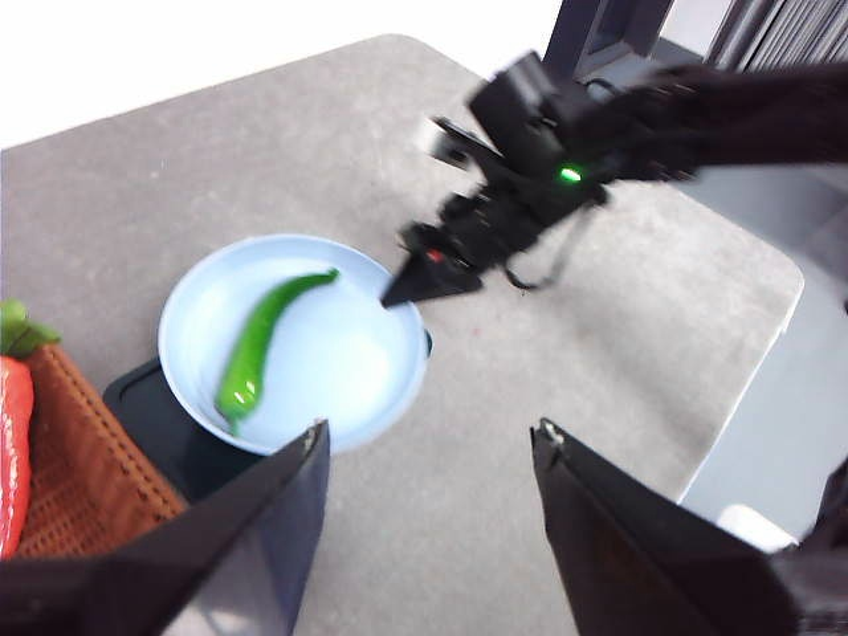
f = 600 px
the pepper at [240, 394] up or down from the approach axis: down
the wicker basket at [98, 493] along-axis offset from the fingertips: 9.6 inches
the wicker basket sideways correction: left: 9.4 inches
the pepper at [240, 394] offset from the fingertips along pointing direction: 12.7 inches
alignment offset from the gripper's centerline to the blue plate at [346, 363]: left: 3.2 inches; down: 6.4 inches
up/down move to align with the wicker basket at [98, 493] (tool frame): down: 7.7 inches
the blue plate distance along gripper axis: 15.5 inches
